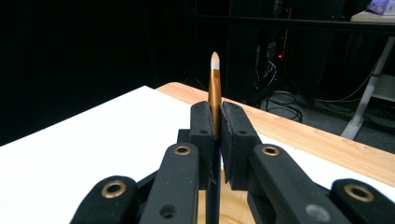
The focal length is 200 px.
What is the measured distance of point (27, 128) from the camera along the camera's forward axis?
87.2cm

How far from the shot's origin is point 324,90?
5.588 feet

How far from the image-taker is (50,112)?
3.026ft

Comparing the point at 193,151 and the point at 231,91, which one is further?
the point at 231,91

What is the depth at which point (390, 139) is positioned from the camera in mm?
1278

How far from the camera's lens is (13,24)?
2.478 feet

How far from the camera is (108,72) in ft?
3.546

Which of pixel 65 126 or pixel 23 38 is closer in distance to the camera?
pixel 65 126

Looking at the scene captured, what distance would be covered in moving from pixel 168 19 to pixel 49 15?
0.642m

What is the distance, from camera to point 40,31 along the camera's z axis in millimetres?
817

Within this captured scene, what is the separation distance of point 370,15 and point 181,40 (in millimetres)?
1001

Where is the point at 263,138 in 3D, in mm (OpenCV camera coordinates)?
(109, 44, 332)

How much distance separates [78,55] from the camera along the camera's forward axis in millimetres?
948

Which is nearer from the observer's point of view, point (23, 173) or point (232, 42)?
point (23, 173)

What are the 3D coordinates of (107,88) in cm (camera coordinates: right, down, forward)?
(-48.7, -12.9, 110.2)

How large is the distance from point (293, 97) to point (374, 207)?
1.941 m

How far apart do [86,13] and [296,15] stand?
57.74 inches

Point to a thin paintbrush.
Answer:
[214,93]
